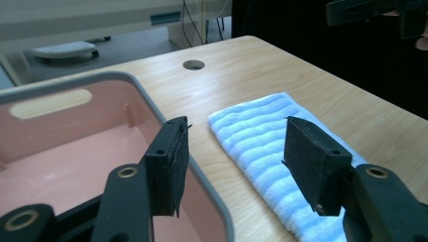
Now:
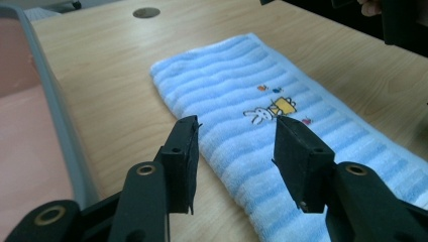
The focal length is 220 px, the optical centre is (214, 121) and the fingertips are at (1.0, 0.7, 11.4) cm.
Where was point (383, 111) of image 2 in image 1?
[392, 163]
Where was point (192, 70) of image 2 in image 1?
[241, 120]
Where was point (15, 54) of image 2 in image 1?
[116, 103]
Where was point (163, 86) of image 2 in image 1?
[221, 133]
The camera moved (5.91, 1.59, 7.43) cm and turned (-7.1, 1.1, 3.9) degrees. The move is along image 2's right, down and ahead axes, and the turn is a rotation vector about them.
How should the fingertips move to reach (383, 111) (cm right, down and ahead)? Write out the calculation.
Match in image 1: (392, 163)
Lens distortion: small, but the parallax is too slight for a reliable depth
Depth by eye ≈ 23.9 cm
Right of the camera ≈ 18.6 cm
Down from the camera ≈ -1.1 cm
From the fingertips = (right, down, depth) − fingertips = (18.6, -1.1, 23.9) − (1.0, 0.7, 11.4) = (17.6, -1.8, 12.5) cm
Between the fingers? no
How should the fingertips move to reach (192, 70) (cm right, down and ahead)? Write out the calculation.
Match in image 1: (241, 120)
Lens distortion: small
Without the rotation = (241, 120) rotated by (7.1, -1.1, -3.9) degrees = (236, 91)
Shift in x = 236 − 192 = 44 px
Pixels from centre = 236 − 214 = 22 px
Depth = (focal length × move right − pixels from centre × move ahead) ÷ shift = (220 × 5.91 − 22 × 7.43) ÷ 44 = (1300.2 − 163.46) ÷ 44 = 1136.74 ÷ 44 = 25.8 cm
Right of the camera = (x − centre x) × depth ÷ focal length = (192 − 214) × 25.8 ÷ 220 = -2.6 cm
Down from the camera = (y − centre y) × depth ÷ focal length = (70 − 121) × 25.8 ÷ 220 = -6.0 cm
From the fingertips = (right, down, depth) − fingertips = (-2.6, -6.0, 25.8) − (1.0, 0.7, 11.4) = (-3.6, -6.7, 14.4) cm
Between the fingers? no
